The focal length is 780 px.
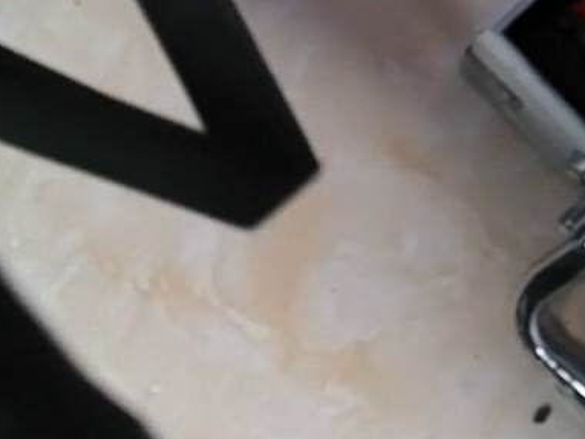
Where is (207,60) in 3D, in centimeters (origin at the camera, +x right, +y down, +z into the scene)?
(-1.2, -2.2, 10.9)

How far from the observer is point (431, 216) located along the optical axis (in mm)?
203

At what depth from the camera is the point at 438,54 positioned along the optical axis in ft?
0.675

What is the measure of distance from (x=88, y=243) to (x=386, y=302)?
0.269 feet

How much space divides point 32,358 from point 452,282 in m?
0.174

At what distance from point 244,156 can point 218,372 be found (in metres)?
0.105

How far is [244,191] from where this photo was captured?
0.381ft

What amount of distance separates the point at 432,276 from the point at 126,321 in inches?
3.25

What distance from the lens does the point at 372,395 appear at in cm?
20.2

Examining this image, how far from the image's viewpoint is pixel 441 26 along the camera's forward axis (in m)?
0.206

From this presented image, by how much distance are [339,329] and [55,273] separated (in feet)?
0.258

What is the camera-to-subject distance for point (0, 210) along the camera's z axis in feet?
0.695

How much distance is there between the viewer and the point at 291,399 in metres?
0.203

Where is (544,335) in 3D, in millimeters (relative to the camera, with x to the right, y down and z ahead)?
(63, 29, 189)

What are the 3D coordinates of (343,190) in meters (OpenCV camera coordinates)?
(0.014, -0.008, 0.205)

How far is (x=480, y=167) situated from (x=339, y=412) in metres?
0.074

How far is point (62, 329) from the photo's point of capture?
0.209 metres

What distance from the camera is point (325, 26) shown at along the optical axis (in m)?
0.208
